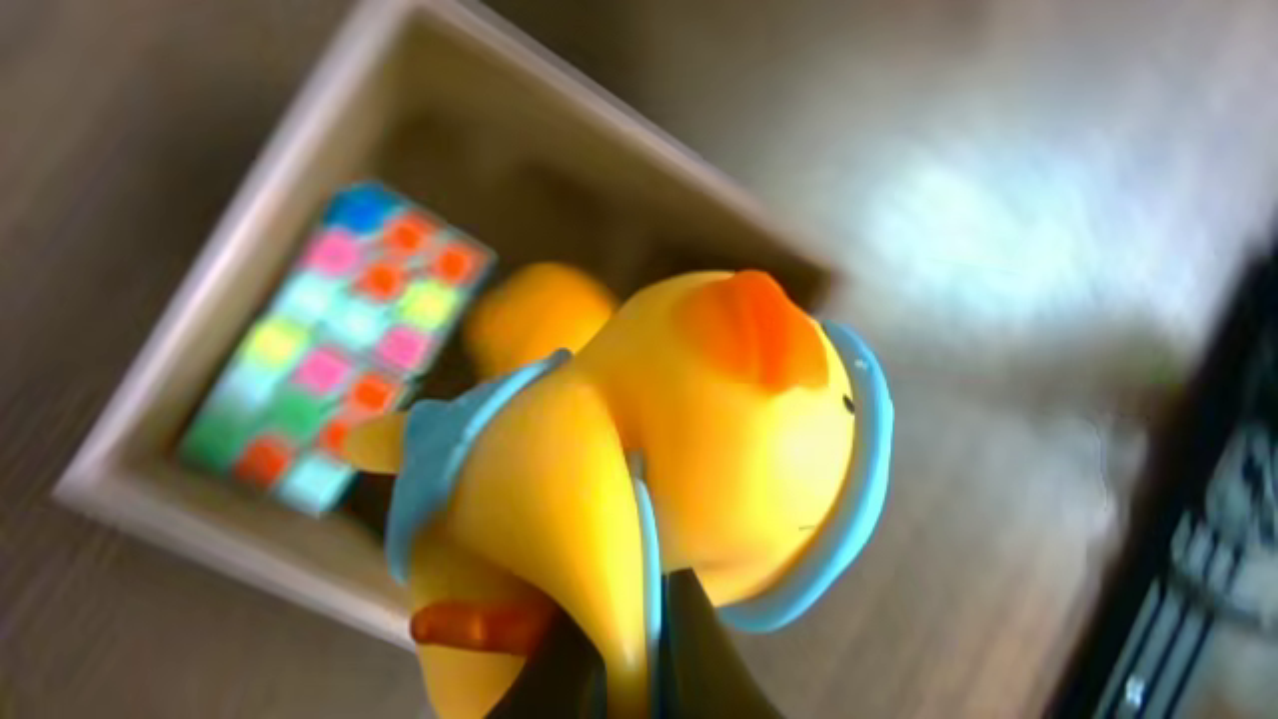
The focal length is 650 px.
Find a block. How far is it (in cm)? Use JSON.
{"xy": [336, 344], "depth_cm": 24.3}
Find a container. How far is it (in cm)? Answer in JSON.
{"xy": [200, 342], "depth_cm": 20.8}
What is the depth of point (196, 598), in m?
0.286
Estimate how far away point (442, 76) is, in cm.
24.9
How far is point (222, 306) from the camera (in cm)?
21.0
